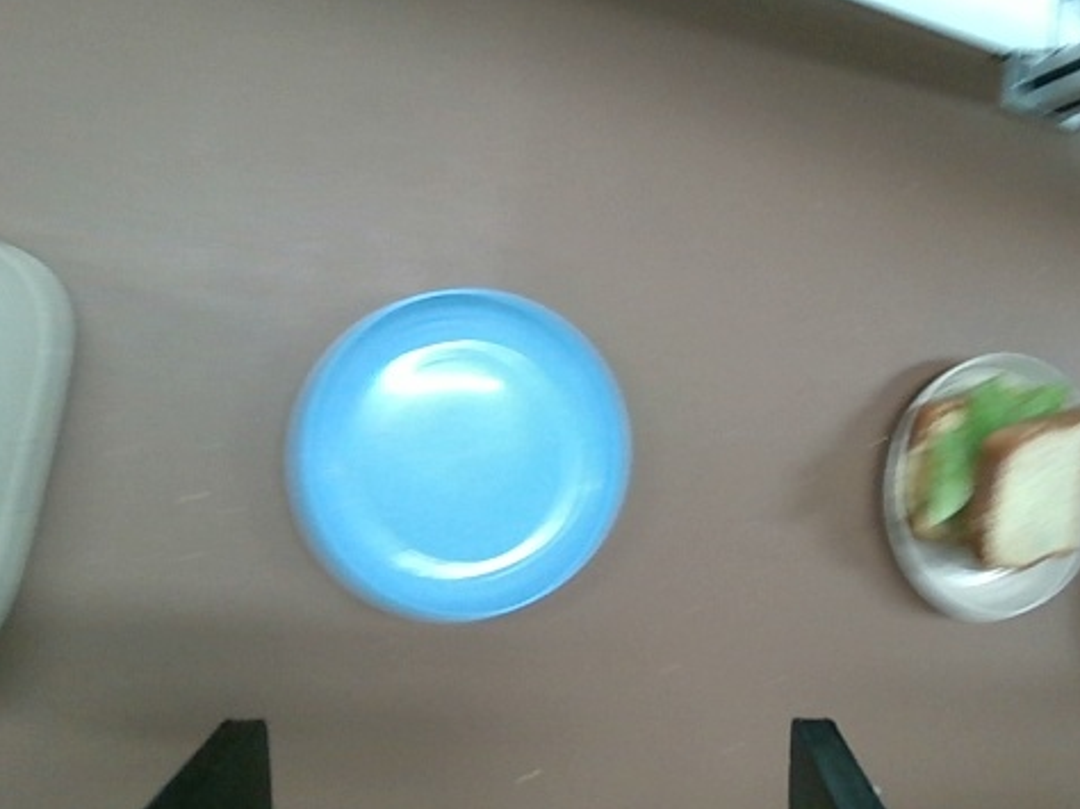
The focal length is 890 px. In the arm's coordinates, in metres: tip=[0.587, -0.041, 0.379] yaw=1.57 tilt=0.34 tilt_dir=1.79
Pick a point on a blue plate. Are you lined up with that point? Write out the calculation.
Blue plate: pixel (461, 438)
Spot straight below the gripper: (362, 503)
Error right in the image: about 0.061 m
Error up in the image: about 0.036 m
Image right, in the arm's axes = (cos(yaw), sin(yaw)) = (cos(1.57), sin(1.57)) = (0.001, 1.000)
Image up, in the arm's axes = (-sin(yaw), cos(yaw)) = (-1.000, 0.001)
Move = error right * image right + error up * image up = 0.061 * (0.001, 1.000) + 0.036 * (-1.000, 0.001) = (-0.036, 0.061) m
New position = tip + move = (0.587, -0.041) + (-0.036, 0.061) = (0.551, 0.020) m
Distance to move = sqrt((-0.036)^2 + 0.061^2) = 0.071 m
Lined up (within 0.02 m)? 0.071 >= 0.02, so no
